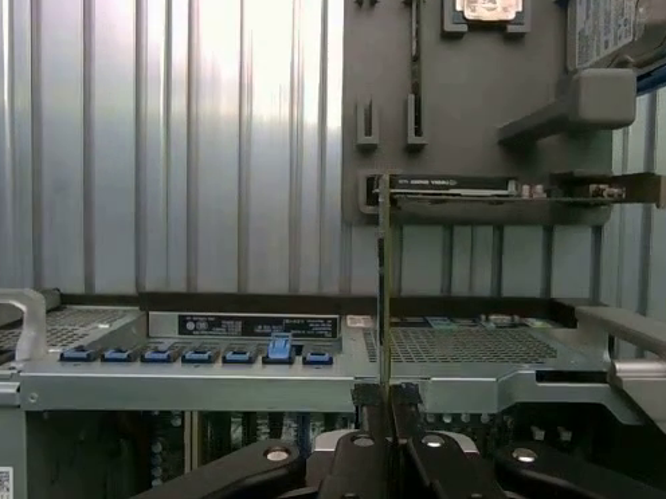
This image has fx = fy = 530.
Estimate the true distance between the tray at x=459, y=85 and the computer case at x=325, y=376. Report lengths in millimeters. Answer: 254
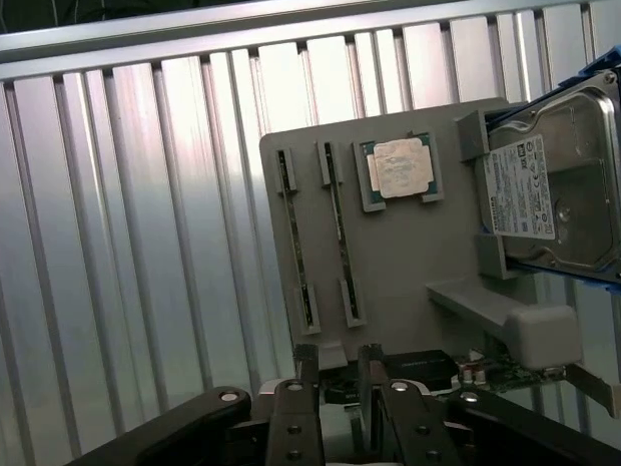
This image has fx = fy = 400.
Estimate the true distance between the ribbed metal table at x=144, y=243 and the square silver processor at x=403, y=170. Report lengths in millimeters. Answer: 217
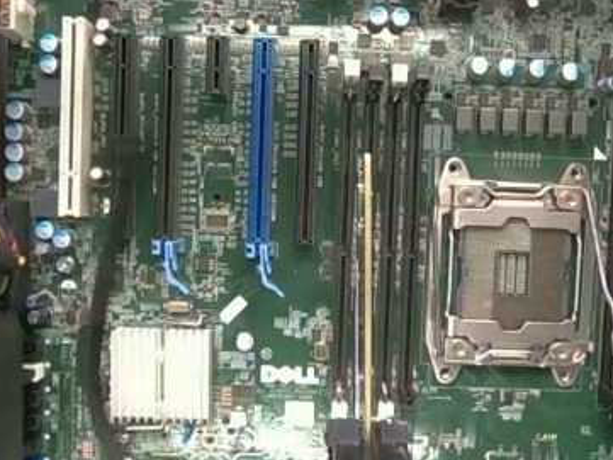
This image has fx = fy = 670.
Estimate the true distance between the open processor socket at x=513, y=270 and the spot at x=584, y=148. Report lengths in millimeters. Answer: 65
